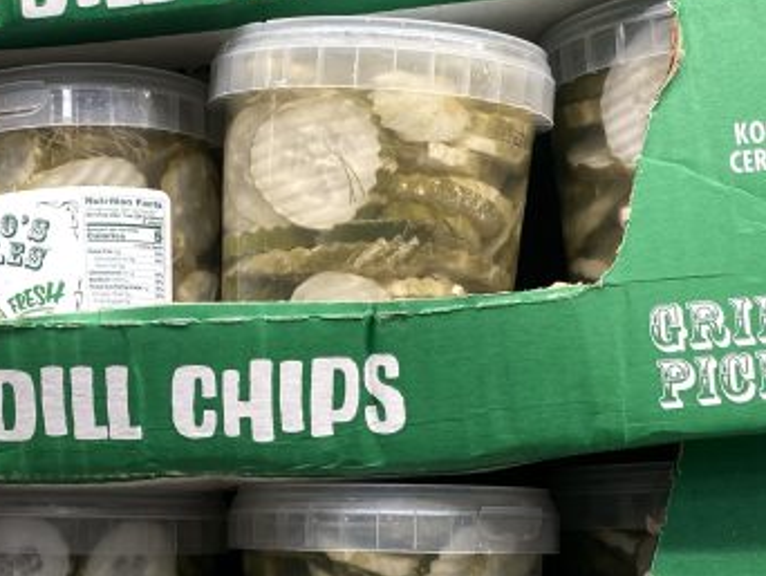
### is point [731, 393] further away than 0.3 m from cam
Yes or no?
Yes

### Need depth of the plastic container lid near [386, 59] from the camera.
Depth: 0.663 m.

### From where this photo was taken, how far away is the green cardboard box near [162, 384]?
Roughly 0.642 m from the viewpoint.

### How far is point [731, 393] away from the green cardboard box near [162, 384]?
They're about 0.193 m apart.

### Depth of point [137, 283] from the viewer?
Looks like 0.670 m.

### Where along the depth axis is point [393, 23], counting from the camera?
Looks like 0.664 m.

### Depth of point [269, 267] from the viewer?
It's about 0.666 m away.

